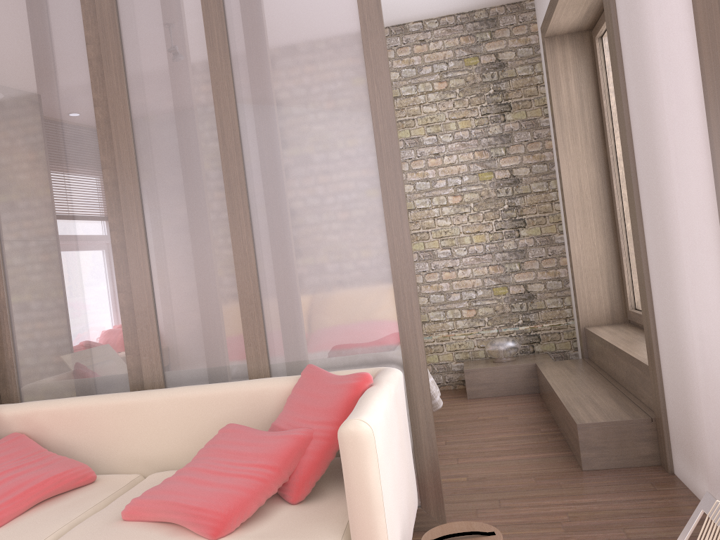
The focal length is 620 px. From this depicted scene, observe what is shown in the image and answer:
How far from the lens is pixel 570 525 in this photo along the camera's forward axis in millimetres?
2566

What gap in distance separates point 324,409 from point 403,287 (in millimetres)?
738

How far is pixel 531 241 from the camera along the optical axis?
5.34 metres

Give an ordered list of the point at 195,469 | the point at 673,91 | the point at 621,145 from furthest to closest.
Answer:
the point at 621,145 → the point at 673,91 → the point at 195,469

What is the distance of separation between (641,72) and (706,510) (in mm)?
2278

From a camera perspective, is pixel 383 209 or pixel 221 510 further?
pixel 383 209

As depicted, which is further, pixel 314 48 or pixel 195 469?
pixel 314 48

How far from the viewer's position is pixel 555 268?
5312 millimetres

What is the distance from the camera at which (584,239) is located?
4.85m

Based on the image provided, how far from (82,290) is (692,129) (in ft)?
9.13

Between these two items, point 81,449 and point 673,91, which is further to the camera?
point 81,449

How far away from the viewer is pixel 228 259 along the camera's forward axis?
2868 mm

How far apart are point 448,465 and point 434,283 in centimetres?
222

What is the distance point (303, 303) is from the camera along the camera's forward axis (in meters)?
2.77

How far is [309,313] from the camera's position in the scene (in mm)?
2761

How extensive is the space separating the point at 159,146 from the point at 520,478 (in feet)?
7.89

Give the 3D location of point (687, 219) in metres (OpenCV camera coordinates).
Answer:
(1.29, -0.20, 2.45)

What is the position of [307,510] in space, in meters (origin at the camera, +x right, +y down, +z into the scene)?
(-0.16, 0.75, 1.94)

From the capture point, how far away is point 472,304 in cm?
544

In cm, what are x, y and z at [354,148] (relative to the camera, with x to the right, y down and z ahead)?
(-3, -53, 271)

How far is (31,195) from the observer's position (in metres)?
3.07

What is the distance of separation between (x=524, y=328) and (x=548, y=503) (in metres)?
2.68

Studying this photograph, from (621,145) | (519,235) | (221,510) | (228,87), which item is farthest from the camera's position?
(519,235)
